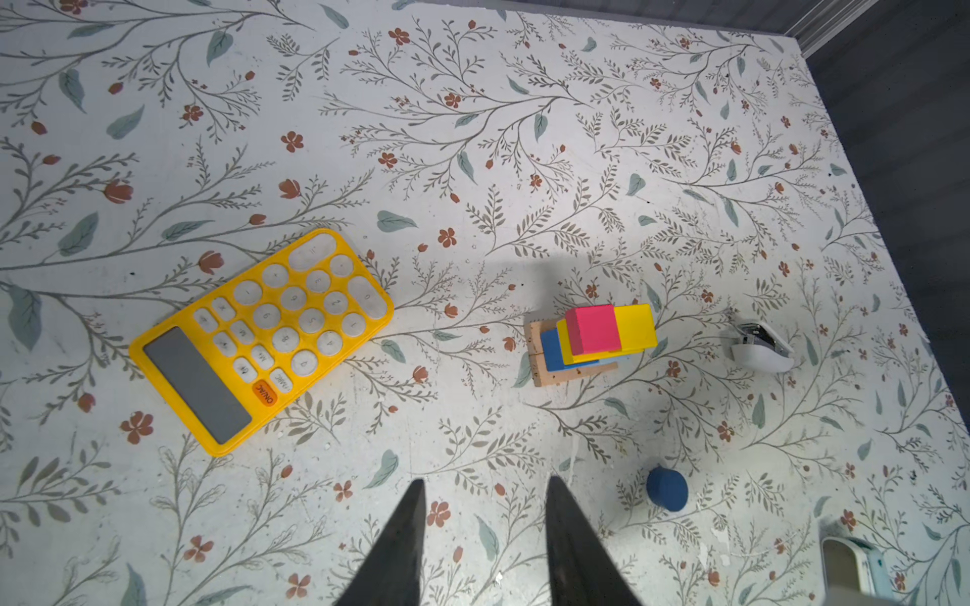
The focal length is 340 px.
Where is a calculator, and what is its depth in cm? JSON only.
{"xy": [263, 336], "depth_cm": 22.7}
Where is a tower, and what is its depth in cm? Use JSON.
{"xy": [556, 361], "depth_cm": 26.1}
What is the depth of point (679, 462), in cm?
30.8
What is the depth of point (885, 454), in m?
0.379
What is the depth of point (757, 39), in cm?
49.1
